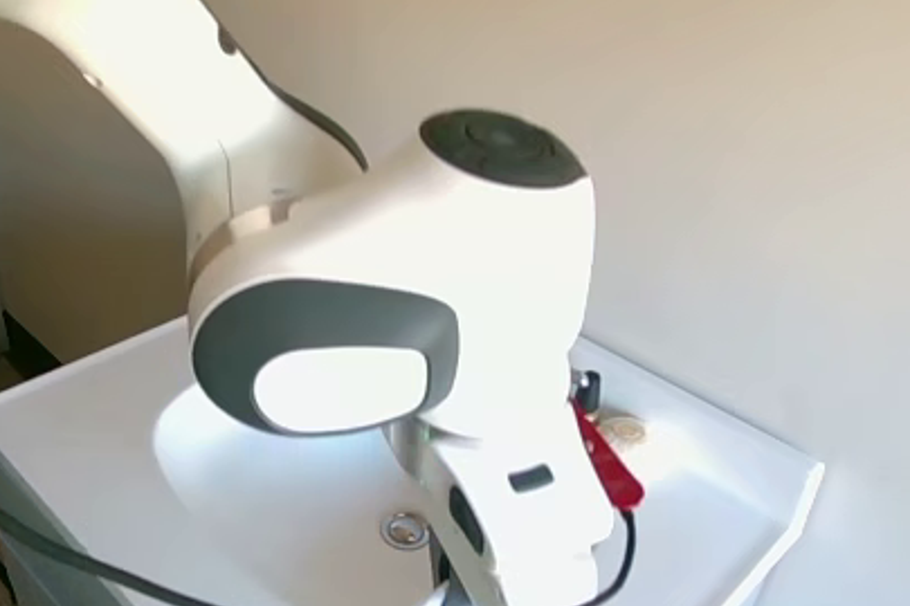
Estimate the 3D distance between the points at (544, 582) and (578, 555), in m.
0.02
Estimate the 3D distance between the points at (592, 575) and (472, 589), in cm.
7.5
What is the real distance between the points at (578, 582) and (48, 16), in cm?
33.3
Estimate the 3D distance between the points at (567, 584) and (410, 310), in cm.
16.0
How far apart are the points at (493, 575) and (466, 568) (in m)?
0.06
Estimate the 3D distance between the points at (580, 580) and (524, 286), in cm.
15.0
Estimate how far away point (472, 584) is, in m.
0.46
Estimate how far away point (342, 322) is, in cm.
33.1
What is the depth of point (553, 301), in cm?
35.8
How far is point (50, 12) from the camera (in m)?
0.34
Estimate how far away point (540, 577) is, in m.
0.40
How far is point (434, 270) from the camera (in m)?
0.34
